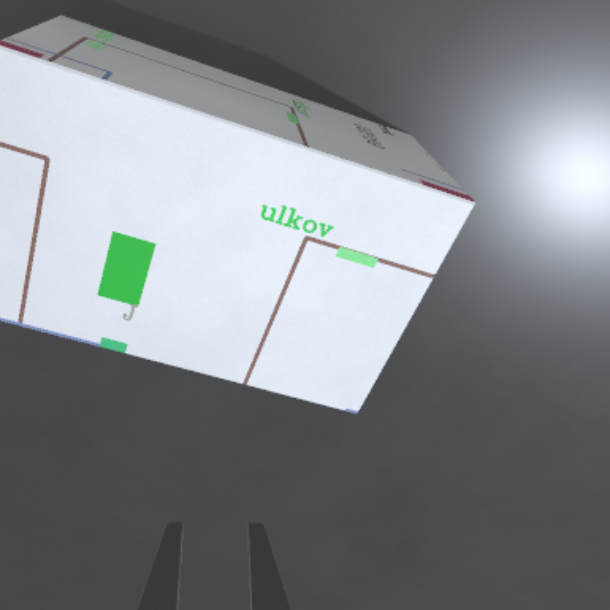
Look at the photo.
Question: The box @ (200, 216) sideways from the fingers: how far?
Answer: Left by 0.006m

Question: What lateral offset separates the surface at (571, 601) from the gripper's fingertips?
Options: left by 0.243m | right by 0.243m
Answer: right by 0.243m

Question: How far away from the fingertips is the surface at (591, 195)?
Options: 0.136m | 0.242m
Answer: 0.242m

Question: What is the projected distance from the fingertips to the box @ (200, 216) along the approach direction?
Options: 0.098m | 0.048m
Answer: 0.098m

Question: Going 0.1m along the direction the fingers point: short of the surface at (571, 601) still?
Options: Yes | No
Answer: Yes

